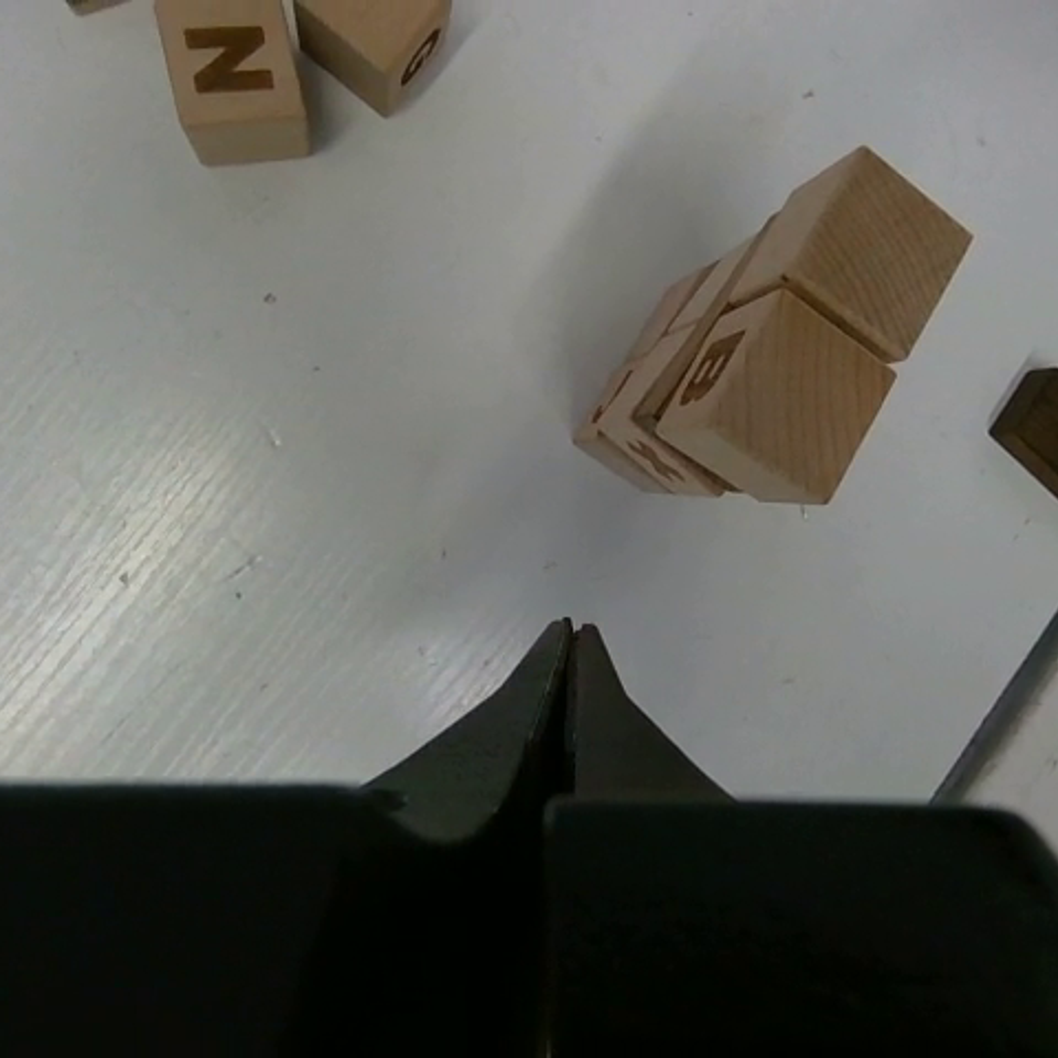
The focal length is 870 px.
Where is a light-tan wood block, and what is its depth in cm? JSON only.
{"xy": [781, 395], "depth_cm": 15.9}
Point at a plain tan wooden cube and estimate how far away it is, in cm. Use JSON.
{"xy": [860, 243], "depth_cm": 16.1}
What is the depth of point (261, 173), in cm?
24.1
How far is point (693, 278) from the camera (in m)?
0.251
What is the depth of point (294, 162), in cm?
24.3
